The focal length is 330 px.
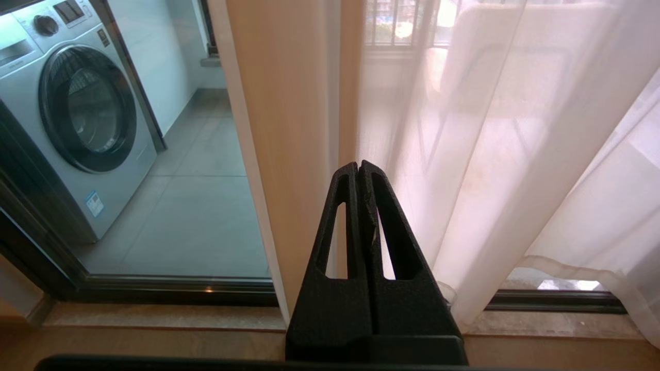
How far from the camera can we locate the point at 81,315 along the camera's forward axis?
3.591 ft

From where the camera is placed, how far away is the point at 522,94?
0.588 m

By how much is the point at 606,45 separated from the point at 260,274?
1091mm

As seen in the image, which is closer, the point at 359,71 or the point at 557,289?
the point at 359,71

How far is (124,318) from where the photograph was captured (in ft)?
3.561

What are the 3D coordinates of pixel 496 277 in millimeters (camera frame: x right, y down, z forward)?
(411, 226, 833)

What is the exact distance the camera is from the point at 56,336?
1.047 meters

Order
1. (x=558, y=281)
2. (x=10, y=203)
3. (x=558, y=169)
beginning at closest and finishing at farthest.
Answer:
(x=558, y=169)
(x=10, y=203)
(x=558, y=281)

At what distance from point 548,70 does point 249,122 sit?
0.492 meters

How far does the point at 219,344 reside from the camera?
3.329ft

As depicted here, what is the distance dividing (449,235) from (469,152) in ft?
1.043

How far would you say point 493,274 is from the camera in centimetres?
84.6

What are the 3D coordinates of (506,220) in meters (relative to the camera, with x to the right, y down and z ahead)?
(0.399, 0.074, 0.763)

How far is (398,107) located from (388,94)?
3.5 centimetres

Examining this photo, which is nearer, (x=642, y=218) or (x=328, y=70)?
(x=328, y=70)

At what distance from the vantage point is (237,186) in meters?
1.439

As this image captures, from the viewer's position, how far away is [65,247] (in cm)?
103.6

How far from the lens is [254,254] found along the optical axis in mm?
1279

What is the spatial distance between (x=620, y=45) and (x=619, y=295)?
1.023 meters

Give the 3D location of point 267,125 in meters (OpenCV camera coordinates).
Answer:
(-0.096, -0.092, 0.485)

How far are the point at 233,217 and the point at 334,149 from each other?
0.992 metres

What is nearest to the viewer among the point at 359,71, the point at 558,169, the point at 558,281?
the point at 359,71
